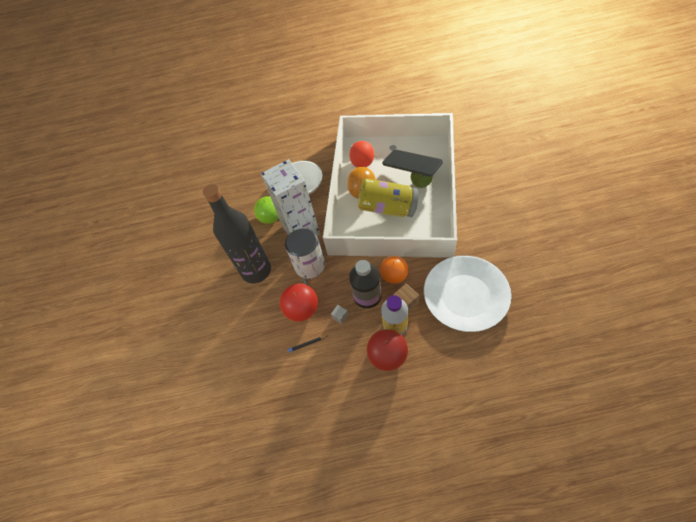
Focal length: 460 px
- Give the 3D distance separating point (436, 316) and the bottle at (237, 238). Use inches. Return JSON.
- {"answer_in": 17.6}
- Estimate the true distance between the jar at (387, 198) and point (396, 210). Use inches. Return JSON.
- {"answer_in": 1.5}
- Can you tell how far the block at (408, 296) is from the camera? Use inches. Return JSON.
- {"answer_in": 38.8}
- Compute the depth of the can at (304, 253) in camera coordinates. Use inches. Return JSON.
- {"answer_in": 38.9}
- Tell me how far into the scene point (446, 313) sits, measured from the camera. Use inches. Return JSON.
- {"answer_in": 38.9}
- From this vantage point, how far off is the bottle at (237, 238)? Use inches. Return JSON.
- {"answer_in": 36.8}
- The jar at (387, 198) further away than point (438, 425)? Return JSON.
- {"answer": true}
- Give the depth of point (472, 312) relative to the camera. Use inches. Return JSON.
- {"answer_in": 38.9}
